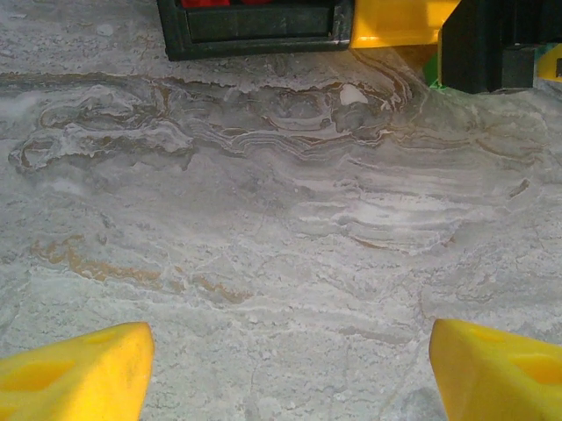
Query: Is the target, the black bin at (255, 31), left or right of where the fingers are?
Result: left
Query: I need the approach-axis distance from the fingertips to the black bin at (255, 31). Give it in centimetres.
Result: 17.1 cm
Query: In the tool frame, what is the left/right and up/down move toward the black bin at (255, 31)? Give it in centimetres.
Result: 2.2 cm to the left and 8.1 cm up
